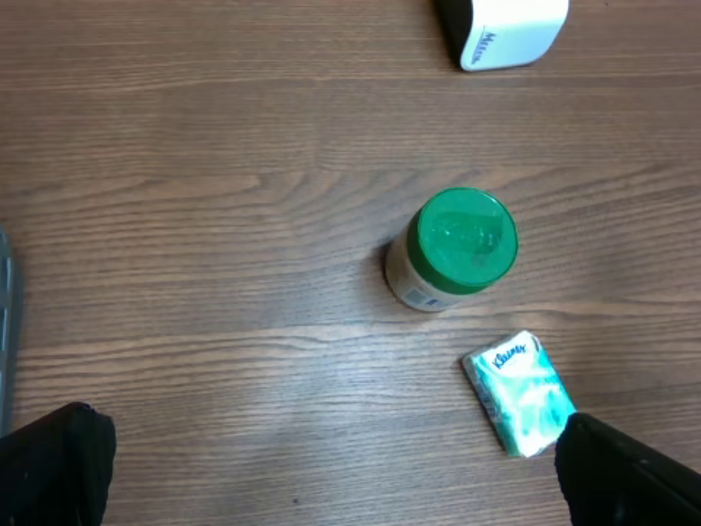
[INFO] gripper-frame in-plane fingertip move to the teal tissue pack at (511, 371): Right: 12 centimeters, down: 14 centimeters.
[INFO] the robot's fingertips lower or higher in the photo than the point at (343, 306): Lower.
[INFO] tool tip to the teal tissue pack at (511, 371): 27 centimeters.
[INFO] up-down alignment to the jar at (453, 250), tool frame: Down: 5 centimeters.
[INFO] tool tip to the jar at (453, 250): 21 centimeters.
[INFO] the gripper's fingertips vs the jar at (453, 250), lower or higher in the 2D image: Lower.
